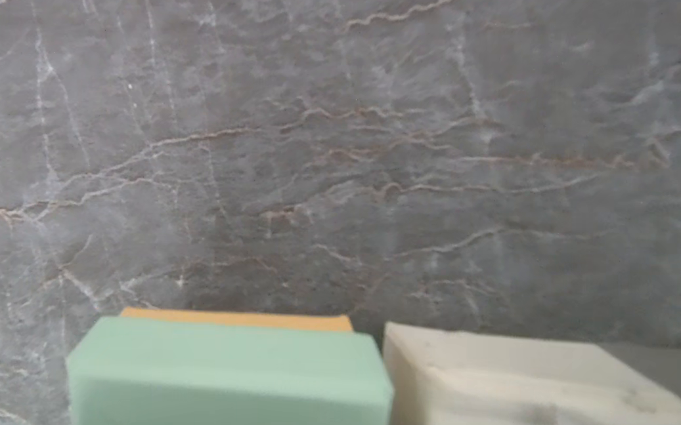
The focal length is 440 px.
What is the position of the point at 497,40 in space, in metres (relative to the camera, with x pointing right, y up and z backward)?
(0.037, 0.040, -0.124)

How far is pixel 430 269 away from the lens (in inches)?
4.82

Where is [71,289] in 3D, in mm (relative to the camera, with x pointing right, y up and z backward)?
(-77, -21, -112)

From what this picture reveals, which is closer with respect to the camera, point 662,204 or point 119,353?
point 119,353

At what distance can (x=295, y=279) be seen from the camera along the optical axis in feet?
0.390

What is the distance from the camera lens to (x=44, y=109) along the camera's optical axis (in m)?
0.110

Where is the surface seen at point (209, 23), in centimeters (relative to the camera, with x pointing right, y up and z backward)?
(-3.6, 4.9, -11.6)

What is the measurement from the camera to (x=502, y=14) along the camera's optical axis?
12.4 centimetres

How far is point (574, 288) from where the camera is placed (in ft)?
0.411

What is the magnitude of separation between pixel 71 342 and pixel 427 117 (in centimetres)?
11.4

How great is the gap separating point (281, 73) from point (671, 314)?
10.7 cm

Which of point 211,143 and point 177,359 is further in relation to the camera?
point 211,143

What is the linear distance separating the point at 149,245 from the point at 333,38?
72 mm

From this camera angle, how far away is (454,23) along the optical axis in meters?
0.123

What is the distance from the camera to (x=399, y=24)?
0.122 m

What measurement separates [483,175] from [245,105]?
0.206 feet

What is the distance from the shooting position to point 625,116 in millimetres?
127

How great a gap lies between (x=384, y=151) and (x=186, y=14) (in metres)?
0.064

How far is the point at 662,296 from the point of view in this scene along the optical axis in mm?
127

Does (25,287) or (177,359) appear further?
(25,287)
